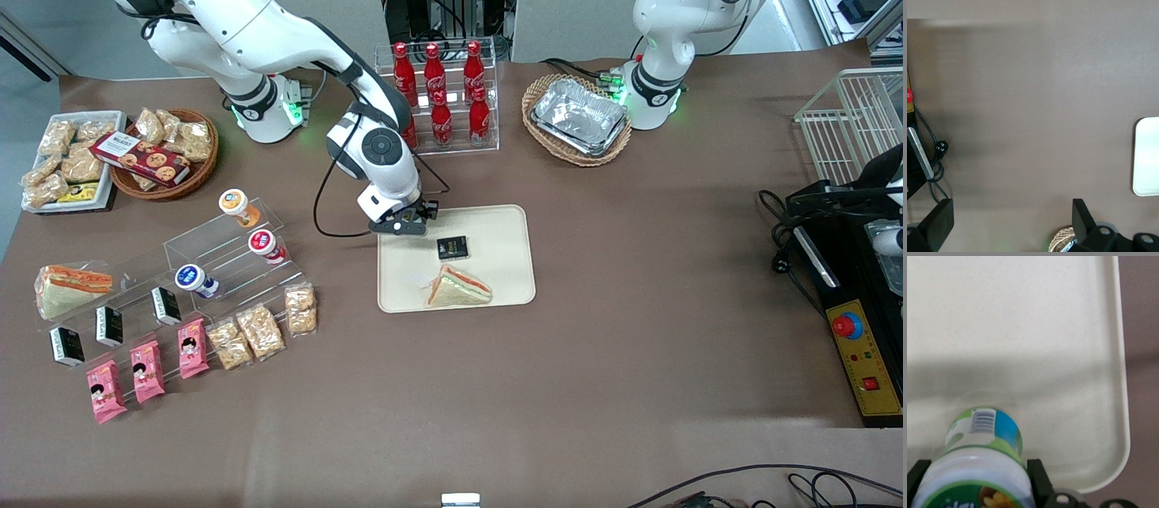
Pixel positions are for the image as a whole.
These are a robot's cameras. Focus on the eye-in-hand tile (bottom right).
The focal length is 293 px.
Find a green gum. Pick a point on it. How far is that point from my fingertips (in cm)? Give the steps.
Where the fingertips would meet: pixel (981, 470), depth ≈ 15.5 cm
Green gum: pixel (975, 474), depth ≈ 11.6 cm
Forward = object depth - fingertip depth = 11.6 - 15.5 = -3.9 cm
Right of the fingertips ≈ 0.0 cm
Down from the fingertips ≈ -1.2 cm
Distance = √(forward² + right² + down²) = √((-3.9)² + 0.0² + (-1.2)²) = 4.1 cm
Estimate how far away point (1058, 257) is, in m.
0.180
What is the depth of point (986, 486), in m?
0.115
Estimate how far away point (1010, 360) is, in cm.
19.4
